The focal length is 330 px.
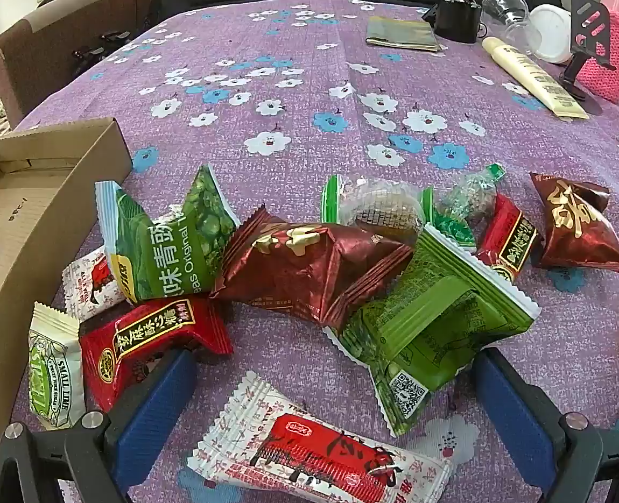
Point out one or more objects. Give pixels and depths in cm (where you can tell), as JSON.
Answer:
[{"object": "green pea packet", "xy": [162, 243], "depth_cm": 10.0}, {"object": "dark red foil packet", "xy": [308, 267], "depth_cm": 10.8}, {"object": "red candy wrapper", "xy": [152, 340], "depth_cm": 10.2}, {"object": "desk", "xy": [318, 60], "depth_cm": 26.5}, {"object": "small white-and-green sweet", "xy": [55, 367]}, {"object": "white-and-red wrapped snack", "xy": [318, 466], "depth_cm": 8.0}]

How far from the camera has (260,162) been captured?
17.9 cm

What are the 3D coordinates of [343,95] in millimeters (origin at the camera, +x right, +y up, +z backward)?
(23, 111, -217)

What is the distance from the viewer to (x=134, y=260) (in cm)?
10.4

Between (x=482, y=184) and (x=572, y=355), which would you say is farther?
(x=482, y=184)

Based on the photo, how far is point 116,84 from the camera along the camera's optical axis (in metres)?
0.282

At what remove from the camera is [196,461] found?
0.281ft

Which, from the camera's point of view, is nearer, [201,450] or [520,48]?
[201,450]

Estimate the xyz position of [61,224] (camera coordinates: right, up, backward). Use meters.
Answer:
(-0.125, 0.014, -0.131)

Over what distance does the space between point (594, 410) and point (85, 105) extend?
44.6 cm

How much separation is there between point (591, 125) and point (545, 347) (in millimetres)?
249

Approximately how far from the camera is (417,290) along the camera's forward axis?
0.098 m

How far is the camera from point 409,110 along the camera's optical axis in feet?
0.672

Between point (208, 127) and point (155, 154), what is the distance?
0.040 m

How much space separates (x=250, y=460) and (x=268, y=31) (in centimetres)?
42.6

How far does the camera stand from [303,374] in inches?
4.34

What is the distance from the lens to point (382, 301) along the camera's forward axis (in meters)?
0.103

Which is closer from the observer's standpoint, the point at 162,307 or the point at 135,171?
the point at 162,307
